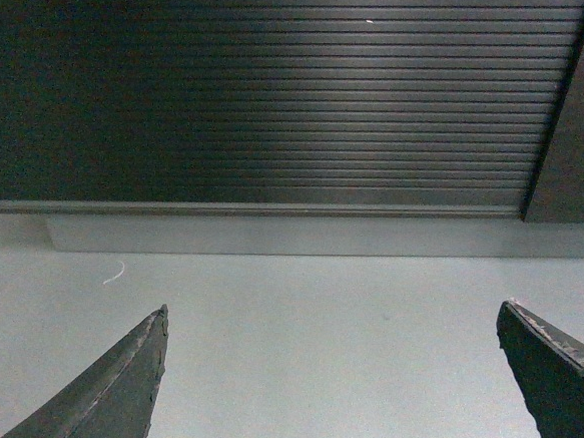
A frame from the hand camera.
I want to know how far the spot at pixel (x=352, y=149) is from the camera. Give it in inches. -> around 36.9in
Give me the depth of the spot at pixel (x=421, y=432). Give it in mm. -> around 689mm
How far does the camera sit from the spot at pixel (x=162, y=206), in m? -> around 1.034m
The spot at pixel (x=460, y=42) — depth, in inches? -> around 32.3in
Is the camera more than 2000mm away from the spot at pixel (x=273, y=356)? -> no
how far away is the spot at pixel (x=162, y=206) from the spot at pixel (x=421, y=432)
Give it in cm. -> around 76.9cm
